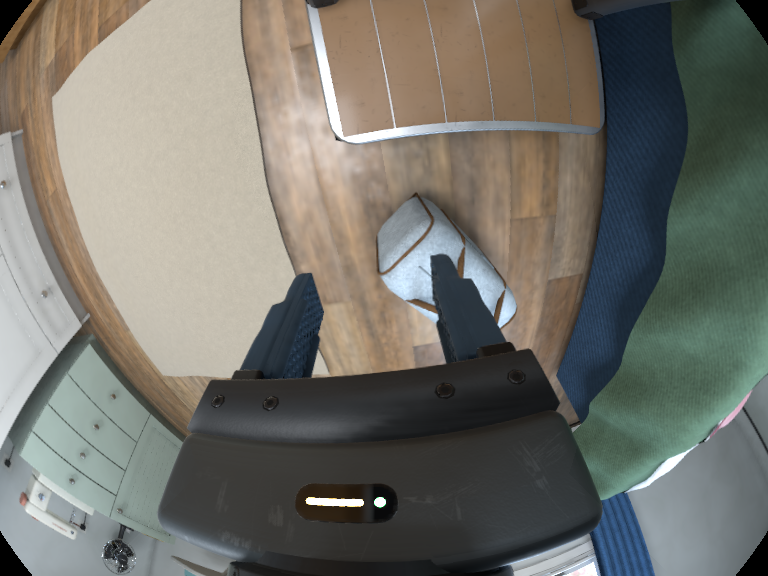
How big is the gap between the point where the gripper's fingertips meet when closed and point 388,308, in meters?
0.635

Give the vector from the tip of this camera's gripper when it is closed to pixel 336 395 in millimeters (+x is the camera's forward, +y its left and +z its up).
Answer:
(-91, 6, -27)

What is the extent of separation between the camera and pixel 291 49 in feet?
1.336

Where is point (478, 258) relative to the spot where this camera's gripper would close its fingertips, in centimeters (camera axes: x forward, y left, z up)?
(31.7, -17.5, 5.1)

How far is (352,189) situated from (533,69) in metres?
0.468

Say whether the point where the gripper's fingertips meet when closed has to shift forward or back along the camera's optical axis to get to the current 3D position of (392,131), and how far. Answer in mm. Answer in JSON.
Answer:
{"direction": "forward", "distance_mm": 258}

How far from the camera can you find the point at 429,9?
0.930ft

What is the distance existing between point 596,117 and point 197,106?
0.892m

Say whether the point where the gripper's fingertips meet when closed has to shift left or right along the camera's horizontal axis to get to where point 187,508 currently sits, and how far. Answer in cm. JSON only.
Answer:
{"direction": "left", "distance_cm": 3.6}

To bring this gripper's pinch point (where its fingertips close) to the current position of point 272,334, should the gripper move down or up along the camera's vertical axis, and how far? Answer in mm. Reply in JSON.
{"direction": "down", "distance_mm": 20}

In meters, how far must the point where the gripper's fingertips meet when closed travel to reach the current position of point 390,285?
0.323

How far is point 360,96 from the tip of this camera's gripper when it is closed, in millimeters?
386

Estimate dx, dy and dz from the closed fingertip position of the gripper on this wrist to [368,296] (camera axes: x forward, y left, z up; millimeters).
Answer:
(606, 37, -25)

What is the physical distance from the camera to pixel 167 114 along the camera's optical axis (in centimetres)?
43.3

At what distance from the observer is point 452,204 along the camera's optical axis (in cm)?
62.5

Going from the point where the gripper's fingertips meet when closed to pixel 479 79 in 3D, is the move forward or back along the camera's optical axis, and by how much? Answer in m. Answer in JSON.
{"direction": "forward", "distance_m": 0.203}

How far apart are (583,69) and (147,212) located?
3.722 ft

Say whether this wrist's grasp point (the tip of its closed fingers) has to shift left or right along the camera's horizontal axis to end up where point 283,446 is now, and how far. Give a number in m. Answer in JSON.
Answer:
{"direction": "left", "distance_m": 0.016}

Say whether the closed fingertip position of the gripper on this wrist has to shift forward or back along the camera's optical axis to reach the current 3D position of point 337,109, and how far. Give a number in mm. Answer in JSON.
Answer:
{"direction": "forward", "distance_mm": 233}

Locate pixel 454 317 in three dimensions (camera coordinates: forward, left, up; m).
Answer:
(0.097, -0.026, -0.011)
